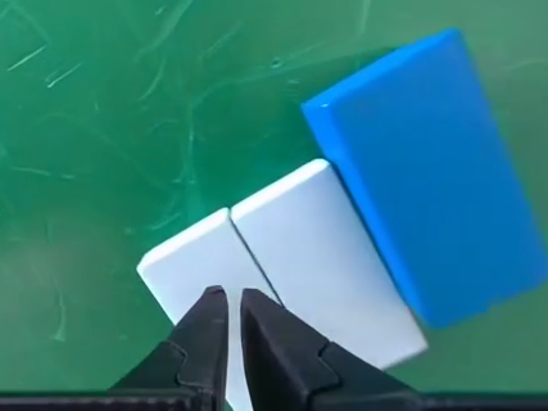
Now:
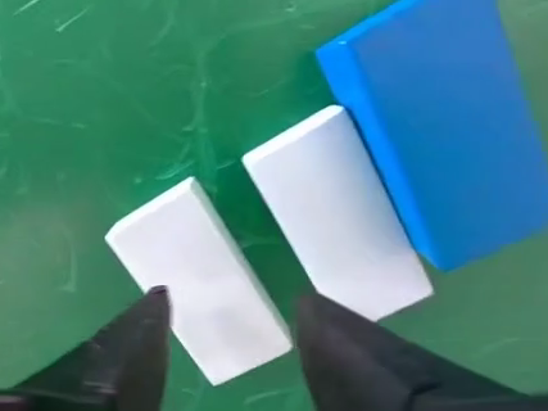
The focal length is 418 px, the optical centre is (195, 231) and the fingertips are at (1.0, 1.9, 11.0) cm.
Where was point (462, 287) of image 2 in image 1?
[459, 342]
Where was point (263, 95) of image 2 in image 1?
[250, 148]
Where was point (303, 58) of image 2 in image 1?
[290, 111]
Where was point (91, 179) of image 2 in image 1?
[82, 228]
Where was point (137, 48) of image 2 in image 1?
[127, 102]
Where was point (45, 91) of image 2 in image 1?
[36, 144]
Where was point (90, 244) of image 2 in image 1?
[81, 294]
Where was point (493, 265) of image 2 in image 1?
[490, 321]
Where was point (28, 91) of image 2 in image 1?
[20, 143]
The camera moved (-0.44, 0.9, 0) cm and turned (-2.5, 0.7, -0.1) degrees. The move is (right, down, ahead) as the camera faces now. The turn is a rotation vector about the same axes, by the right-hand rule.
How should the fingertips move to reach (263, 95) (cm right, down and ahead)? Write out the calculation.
Match in image 1: (250, 148)
Lens distortion: small
Without the rotation = (250, 148) rotated by (2.5, -0.7, 0.1) degrees = (245, 129)
Parallax in y = 129 - 95 = 34 px
Pixels from centre = 129 - 231 = -102 px
Depth = (focal length * move down - pixels from centre * move ahead) / parallax = (418 * 0.9 - (-102) * 0) / 34 = (376.2 - 0) / 34 = 376.2 / 34 = 11.1 cm
Right of the camera = (x - centre x) * depth / focal length = (263 - 195) * 11.1 / 418 = 1.8 cm
Down from the camera = (y - centre y) * depth / focal length = (95 - 231) * 11.1 / 418 = -3.6 cm
From the fingertips = (right, down, depth) - fingertips = (1.8, -3.6, 11.1) - (1.0, 1.9, 11.0) = (0.8, -5.5, 0.1) cm
Between the fingers? no
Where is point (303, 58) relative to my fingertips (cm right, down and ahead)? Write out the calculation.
Match in image 1: (290, 111)
Lens distortion: small
Without the rotation = (290, 111) rotated by (2.5, -0.7, 0.1) degrees = (286, 92)
Parallax in y = 92 - 58 = 34 px
Pixels from centre = 92 - 231 = -139 px
Depth = (focal length * move down - pixels from centre * move ahead) / parallax = (418 * 0.9 - (-139) * 0) / 34 = (376.2 - 0) / 34 = 376.2 / 34 = 11.1 cm
Right of the camera = (x - centre x) * depth / focal length = (303 - 195) * 11.1 / 418 = 2.9 cm
Down from the camera = (y - centre y) * depth / focal length = (58 - 231) * 11.1 / 418 = -4.6 cm
From the fingertips = (right, down, depth) - fingertips = (2.9, -4.6, 11.1) - (1.0, 1.9, 11.0) = (1.9, -6.5, 0.1) cm
Between the fingers? no
